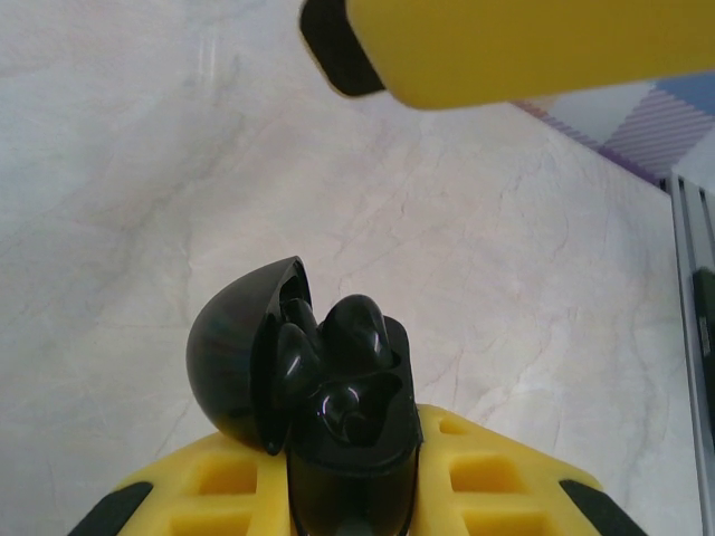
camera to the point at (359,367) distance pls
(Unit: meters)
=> 0.081 meters
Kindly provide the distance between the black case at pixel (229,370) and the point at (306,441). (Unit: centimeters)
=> 1.6 centimeters
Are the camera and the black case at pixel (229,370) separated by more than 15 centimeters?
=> no
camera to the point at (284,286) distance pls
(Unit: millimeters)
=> 86 millimeters
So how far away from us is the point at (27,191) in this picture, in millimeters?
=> 244 millimeters
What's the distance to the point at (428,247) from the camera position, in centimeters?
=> 32.1 centimeters
